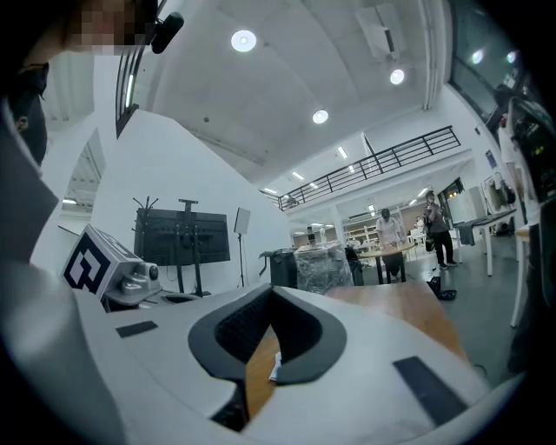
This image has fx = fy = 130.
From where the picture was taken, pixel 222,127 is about 4.14 m away.
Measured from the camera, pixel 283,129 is 4.47 m away.
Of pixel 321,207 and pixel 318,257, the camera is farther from pixel 321,207.
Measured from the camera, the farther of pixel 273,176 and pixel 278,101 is pixel 273,176.
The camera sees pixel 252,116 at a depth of 3.93 m.
